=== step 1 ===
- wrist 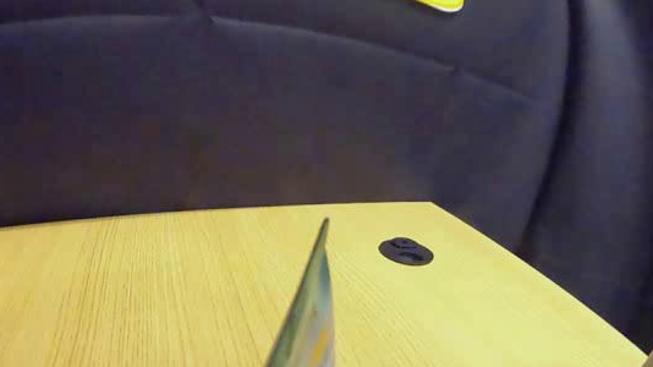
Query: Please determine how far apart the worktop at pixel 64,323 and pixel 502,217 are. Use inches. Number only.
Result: 24.7
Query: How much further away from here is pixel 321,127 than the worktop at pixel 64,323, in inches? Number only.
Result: 7.5
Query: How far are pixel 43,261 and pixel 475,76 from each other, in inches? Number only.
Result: 21.5
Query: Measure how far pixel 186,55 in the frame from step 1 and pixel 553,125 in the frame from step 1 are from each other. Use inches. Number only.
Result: 22.4
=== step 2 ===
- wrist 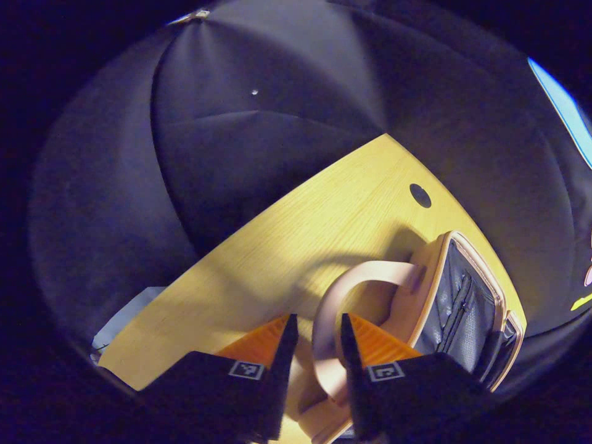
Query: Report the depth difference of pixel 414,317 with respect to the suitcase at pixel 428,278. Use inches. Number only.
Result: -0.8
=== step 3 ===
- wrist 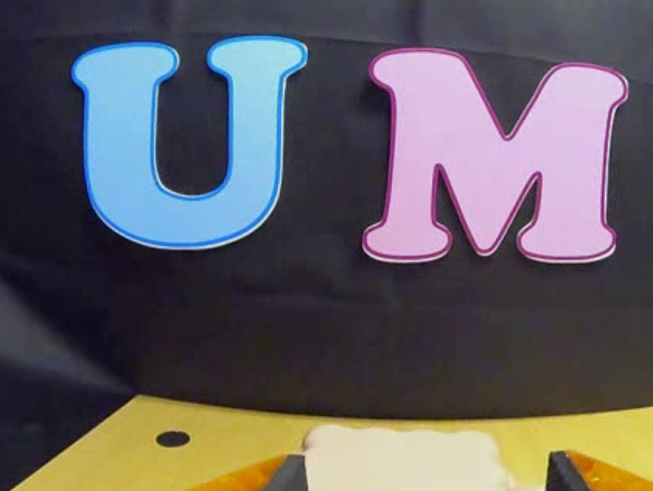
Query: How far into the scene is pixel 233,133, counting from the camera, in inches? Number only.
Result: 24.7
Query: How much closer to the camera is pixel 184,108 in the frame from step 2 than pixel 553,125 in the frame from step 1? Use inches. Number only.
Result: 13.1
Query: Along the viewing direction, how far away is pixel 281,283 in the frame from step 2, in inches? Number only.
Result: 6.7
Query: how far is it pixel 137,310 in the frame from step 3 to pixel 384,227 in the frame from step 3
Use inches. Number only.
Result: 16.5
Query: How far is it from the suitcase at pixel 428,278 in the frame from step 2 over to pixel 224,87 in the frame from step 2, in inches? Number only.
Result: 16.9
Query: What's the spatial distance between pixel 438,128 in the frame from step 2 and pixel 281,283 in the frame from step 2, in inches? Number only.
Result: 16.1
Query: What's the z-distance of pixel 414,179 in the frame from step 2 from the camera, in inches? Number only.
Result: 13.3
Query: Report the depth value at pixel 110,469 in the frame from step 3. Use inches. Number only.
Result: 24.7
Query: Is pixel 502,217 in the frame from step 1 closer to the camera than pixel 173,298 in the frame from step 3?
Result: Yes.
